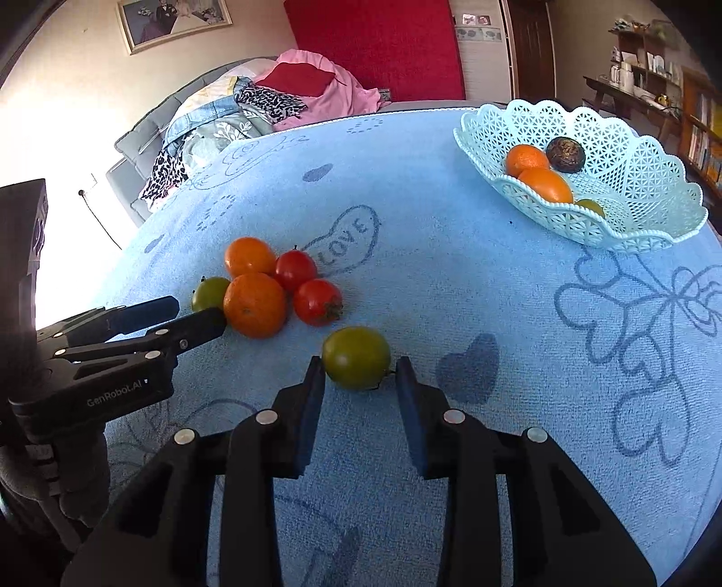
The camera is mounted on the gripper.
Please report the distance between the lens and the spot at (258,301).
14.6cm.
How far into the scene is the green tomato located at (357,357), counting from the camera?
11.1cm.
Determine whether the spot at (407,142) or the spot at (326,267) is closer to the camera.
The spot at (326,267).
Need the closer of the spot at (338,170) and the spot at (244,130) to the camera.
The spot at (338,170).
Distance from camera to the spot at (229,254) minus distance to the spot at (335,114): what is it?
-113.9cm.
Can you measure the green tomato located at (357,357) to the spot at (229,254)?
12.5cm.
